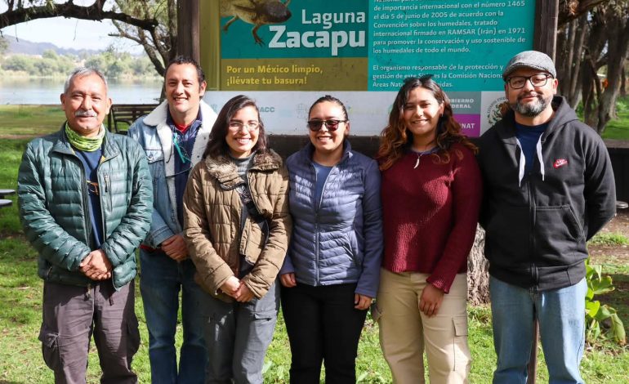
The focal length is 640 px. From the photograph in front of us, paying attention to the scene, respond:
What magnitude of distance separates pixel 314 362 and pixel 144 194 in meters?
1.24

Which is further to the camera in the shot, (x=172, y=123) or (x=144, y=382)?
(x=144, y=382)

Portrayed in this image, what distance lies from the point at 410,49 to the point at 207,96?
1.36 m

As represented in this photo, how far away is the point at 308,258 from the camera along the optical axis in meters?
3.23

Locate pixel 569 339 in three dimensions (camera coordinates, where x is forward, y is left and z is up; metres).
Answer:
(3.06, -1.22, -0.71)

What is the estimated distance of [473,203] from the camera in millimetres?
3127

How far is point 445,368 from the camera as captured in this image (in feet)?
10.4

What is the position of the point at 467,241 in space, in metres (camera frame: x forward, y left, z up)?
(3.13, -0.75, -0.24)

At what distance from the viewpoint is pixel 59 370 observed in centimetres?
324

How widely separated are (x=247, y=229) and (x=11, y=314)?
3.68 meters

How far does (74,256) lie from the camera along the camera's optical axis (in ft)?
10.1

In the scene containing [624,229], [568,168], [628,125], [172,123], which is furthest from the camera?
[628,125]

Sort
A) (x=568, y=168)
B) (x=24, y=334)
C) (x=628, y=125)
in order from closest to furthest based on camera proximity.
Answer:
(x=568, y=168)
(x=24, y=334)
(x=628, y=125)

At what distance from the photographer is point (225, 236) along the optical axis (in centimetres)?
323

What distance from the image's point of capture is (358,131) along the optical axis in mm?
4059

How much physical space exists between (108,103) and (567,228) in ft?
7.72

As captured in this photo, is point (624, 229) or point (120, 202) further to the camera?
point (624, 229)

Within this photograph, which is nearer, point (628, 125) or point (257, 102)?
point (257, 102)

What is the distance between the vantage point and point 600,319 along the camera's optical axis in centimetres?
514

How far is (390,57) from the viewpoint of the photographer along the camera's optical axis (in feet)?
13.1

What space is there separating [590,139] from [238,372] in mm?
2068

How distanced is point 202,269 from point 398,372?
1.14 m

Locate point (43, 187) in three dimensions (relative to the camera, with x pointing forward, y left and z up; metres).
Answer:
(3.10, 1.31, 0.02)
